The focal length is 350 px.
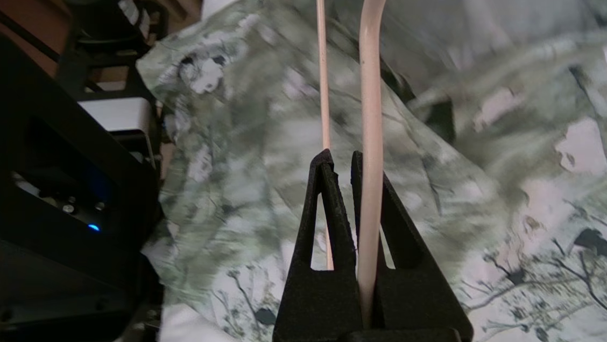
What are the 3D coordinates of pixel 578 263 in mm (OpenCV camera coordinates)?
(187, 63, 222)

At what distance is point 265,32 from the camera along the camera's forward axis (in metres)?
0.46

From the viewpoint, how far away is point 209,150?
0.41 meters

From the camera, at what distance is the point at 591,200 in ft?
0.76

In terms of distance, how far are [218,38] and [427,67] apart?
0.28 metres

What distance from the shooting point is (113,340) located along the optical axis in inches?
13.70

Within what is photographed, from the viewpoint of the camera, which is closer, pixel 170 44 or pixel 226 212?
pixel 226 212

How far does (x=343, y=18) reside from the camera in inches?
14.38

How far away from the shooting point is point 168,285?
0.35m

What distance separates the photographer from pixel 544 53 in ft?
0.92

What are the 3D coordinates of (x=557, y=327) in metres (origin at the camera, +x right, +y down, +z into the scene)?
(0.164, 0.101, 0.211)

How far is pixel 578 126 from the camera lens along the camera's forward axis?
246mm

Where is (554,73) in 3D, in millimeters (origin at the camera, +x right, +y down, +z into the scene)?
(205, -80, 270)

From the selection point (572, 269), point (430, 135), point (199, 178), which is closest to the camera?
point (572, 269)

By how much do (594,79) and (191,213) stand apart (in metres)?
0.39

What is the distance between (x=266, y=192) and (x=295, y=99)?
0.354ft

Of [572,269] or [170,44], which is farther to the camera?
[170,44]

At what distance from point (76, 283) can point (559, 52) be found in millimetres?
470

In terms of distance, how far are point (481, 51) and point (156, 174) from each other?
0.42m

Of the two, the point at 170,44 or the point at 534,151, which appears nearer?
the point at 534,151

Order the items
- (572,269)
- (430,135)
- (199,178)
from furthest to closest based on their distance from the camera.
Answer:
(199,178), (430,135), (572,269)

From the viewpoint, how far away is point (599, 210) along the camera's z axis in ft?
0.75

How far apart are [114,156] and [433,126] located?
32.7 centimetres
